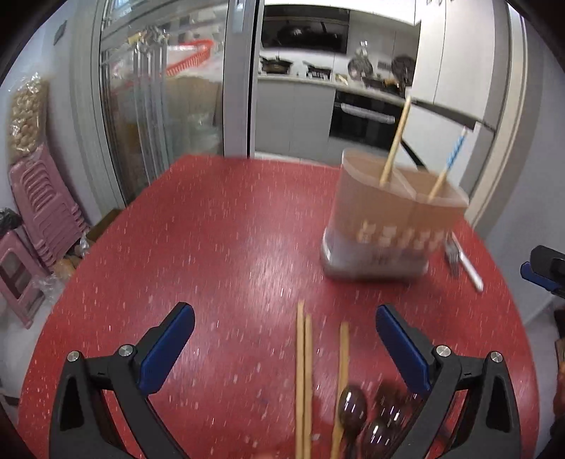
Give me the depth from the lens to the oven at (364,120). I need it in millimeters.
1543 millimeters.
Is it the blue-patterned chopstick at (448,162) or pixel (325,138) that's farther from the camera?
Pixel (325,138).
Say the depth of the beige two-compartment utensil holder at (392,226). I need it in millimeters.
200 millimeters.
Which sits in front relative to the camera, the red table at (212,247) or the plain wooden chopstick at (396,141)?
The plain wooden chopstick.
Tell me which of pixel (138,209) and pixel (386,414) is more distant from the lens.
Pixel (138,209).
